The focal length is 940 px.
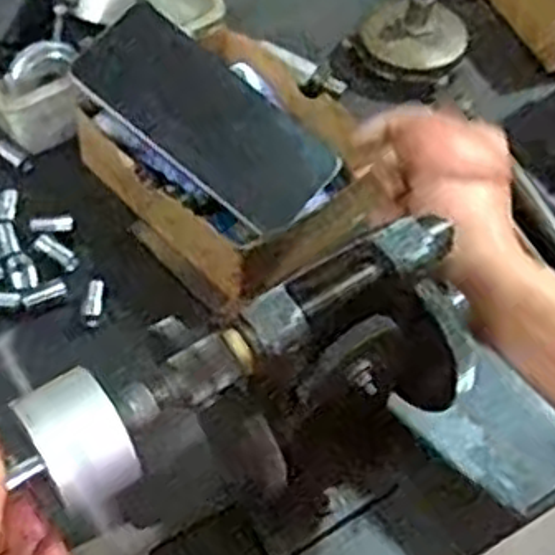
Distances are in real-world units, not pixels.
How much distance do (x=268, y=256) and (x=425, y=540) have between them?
189mm

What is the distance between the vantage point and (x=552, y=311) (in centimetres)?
45.8

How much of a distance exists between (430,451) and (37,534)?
0.873 ft

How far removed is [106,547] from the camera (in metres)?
0.461

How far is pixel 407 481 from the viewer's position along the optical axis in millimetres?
516

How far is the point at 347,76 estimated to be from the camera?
0.709 m

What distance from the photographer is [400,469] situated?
518mm

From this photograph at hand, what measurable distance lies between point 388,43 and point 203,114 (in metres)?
0.177

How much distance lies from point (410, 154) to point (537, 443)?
186 millimetres

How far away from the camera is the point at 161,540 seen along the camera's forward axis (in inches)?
18.58

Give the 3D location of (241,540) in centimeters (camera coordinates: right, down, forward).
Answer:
(-1.9, 13.7, 48.1)

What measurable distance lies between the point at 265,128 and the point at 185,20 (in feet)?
0.371

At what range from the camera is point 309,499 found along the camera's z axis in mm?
496

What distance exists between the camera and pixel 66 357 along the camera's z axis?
528mm

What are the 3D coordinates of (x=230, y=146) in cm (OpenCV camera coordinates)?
(-3.0, -8.1, 59.0)

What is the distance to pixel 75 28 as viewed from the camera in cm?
65.4

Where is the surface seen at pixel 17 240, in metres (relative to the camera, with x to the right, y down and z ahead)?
(-0.161, -0.023, 0.568)
